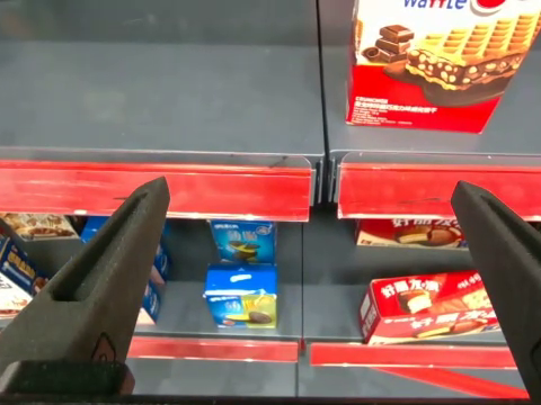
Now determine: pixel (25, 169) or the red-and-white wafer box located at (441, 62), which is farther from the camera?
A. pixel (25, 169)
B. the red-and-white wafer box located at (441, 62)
A.
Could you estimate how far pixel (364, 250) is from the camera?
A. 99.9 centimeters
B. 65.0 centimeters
B.
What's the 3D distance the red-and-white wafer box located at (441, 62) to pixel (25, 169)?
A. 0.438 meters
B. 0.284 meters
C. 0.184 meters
B.
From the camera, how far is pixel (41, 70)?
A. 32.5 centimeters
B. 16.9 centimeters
A.
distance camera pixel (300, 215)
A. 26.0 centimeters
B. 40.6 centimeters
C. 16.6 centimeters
A.
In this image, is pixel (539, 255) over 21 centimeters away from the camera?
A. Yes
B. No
B.
